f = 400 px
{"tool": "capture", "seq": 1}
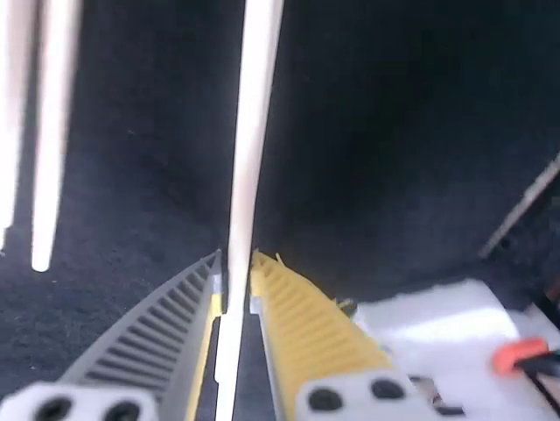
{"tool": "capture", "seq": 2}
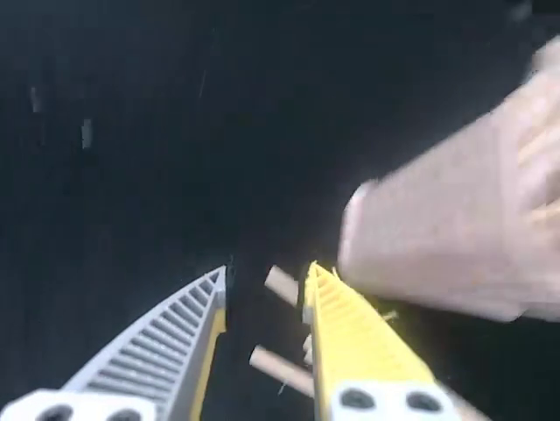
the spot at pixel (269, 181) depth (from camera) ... 0.262 m
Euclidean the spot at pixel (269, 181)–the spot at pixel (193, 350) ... 0.178 m
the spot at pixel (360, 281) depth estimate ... 0.246 m
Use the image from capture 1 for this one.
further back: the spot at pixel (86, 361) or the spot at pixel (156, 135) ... the spot at pixel (156, 135)
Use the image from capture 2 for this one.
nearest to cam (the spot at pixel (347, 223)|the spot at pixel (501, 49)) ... the spot at pixel (347, 223)
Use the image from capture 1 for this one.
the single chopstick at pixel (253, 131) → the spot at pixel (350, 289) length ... 0.090 m
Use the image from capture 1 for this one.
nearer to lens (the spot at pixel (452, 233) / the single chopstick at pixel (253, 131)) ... the single chopstick at pixel (253, 131)
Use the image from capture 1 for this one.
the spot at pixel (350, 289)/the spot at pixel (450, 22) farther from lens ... the spot at pixel (350, 289)
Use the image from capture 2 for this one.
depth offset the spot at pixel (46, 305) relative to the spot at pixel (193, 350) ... 0.135 m
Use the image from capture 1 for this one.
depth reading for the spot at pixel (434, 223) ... 0.156 m
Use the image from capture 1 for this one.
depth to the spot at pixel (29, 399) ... 0.068 m
